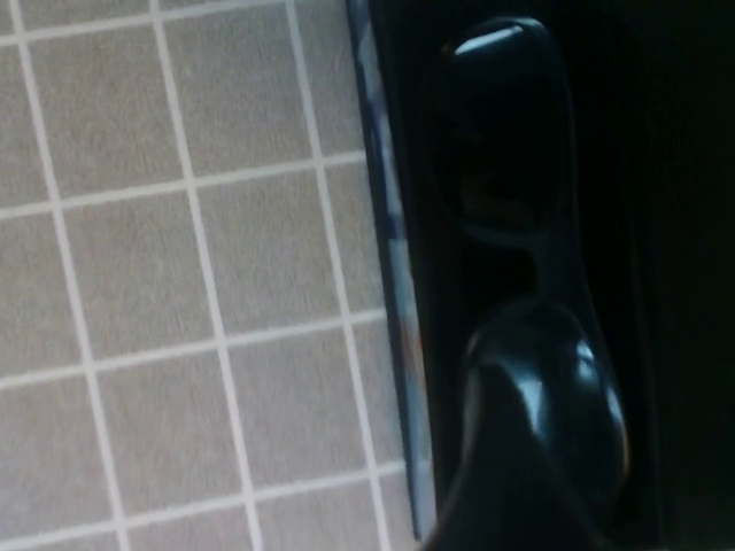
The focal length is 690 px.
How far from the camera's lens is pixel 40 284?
22.0cm

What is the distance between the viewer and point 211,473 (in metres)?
0.226

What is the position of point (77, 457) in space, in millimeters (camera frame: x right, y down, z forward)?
(-90, 56, 223)

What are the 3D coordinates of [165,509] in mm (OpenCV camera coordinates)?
(-62, 74, 226)

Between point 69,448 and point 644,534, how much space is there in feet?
0.571

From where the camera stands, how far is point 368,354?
0.751 ft

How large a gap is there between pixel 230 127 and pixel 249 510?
0.407 feet

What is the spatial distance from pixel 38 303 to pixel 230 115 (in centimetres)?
8.5

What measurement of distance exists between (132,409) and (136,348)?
0.065 ft

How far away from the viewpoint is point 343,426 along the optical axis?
0.747ft

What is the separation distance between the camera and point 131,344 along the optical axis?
222 millimetres

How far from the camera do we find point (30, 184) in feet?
0.718

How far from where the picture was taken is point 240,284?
223 millimetres

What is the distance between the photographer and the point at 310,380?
0.226m

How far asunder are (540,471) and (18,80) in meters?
0.205

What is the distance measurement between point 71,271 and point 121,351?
0.030 m

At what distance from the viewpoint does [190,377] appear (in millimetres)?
223

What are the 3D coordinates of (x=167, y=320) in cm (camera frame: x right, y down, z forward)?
(-6.1, 1.2, 22.2)
